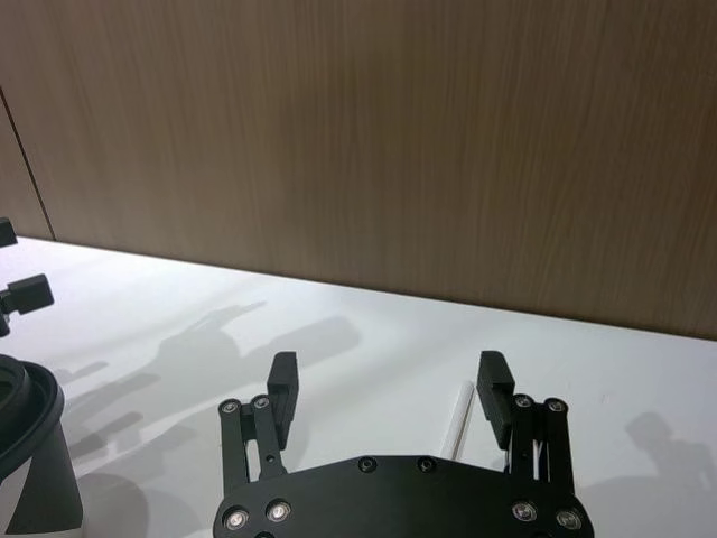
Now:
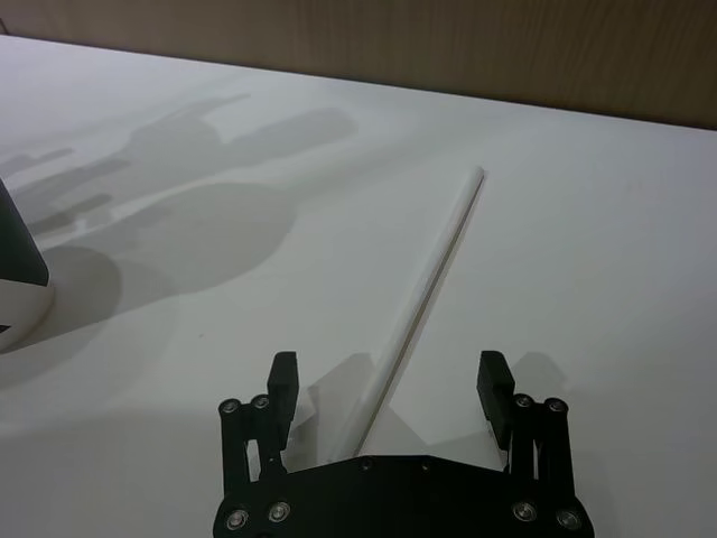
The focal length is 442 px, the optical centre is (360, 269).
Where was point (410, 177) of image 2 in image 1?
[412, 391]
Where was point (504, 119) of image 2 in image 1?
[491, 327]
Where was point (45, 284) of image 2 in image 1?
[79, 525]
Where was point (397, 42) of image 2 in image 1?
[393, 260]
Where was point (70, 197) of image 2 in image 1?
[103, 416]
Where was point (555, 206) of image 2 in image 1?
hidden
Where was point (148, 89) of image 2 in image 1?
[176, 296]
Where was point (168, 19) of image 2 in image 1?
[198, 235]
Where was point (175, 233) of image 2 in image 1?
[200, 457]
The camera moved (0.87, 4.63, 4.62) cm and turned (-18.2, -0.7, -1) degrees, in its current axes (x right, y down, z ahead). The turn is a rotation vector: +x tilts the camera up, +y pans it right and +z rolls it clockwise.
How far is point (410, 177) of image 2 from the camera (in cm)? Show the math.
Match in image 1: (412, 391)
Lens distortion: small
Without the rotation = (412, 391) rotated by (18.2, 0.7, 1) degrees = (415, 249)
Disparity in y = 249 - 177 = 72 px
Pixels from centre = 249 - 269 = -20 px
Depth = (focal length * move down - pixels from centre * move ahead) / disparity = (442 * 4.63 - (-20) * 4.62) / 72 = (2046.46 - (-92.4)) / 72 = 2138.86 / 72 = 29.7 cm
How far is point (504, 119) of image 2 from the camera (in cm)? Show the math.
Match in image 1: (491, 327)
Lens distortion: small
Without the rotation = (491, 327) rotated by (18.2, 0.7, 1) degrees = (498, 188)
Disparity in y = 188 - 119 = 69 px
Pixels from centre = 188 - 269 = -81 px
Depth = (focal length * move down - pixels from centre * move ahead) / disparity = (442 * 4.63 - (-81) * 4.62) / 69 = (2046.46 - (-374.22)) / 69 = 2420.68 / 69 = 35.1 cm
